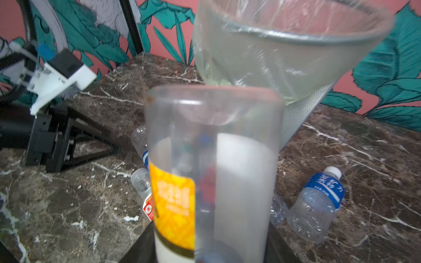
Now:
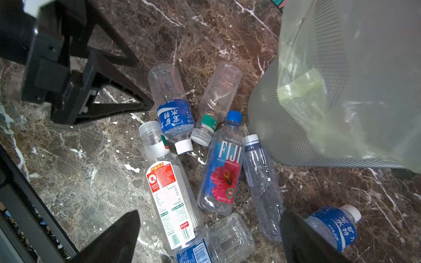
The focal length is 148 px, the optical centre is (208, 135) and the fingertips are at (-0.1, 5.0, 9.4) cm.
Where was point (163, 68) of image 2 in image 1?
[140, 129]
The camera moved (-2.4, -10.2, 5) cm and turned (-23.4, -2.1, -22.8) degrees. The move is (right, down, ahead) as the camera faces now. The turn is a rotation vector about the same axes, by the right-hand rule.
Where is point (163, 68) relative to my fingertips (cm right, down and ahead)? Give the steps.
Same point in image 1: (140, 129)
Lens distortion: small, but non-square pixels can throw off triangulation
Depth ≈ 27.3 cm
Right of the camera ≈ -8.4 cm
Down from the camera ≈ -11.6 cm
From the fingertips = (right, down, depth) - fingertips = (-8.4, -11.6, 27.3) - (-0.1, 5.0, 9.4) = (-8.3, -16.6, 17.9) cm
If I closed now, would that point be between the fingertips? no
